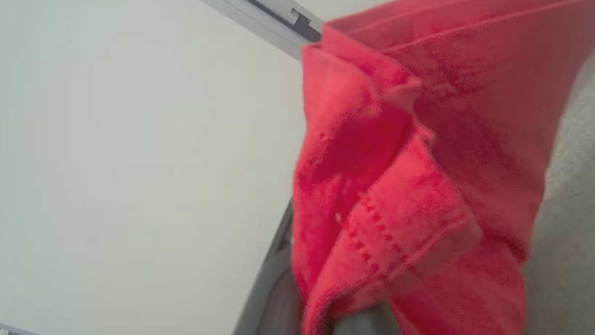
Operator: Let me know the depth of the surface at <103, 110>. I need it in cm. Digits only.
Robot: 64.3
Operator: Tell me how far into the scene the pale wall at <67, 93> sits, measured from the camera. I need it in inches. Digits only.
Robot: 24.7
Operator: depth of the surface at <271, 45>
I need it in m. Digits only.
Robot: 0.581
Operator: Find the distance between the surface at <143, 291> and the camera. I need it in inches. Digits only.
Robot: 34.5
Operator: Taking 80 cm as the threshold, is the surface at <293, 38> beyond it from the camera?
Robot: no
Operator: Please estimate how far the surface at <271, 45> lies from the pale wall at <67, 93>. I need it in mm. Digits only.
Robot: 364
